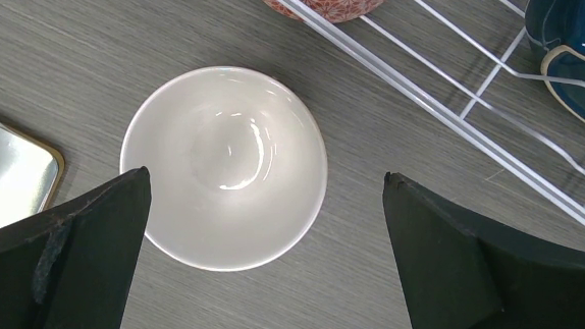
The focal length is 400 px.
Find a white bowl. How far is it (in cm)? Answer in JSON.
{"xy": [228, 145], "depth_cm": 27.8}
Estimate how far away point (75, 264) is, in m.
0.093
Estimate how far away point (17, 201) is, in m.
0.285
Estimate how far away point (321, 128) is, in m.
0.284
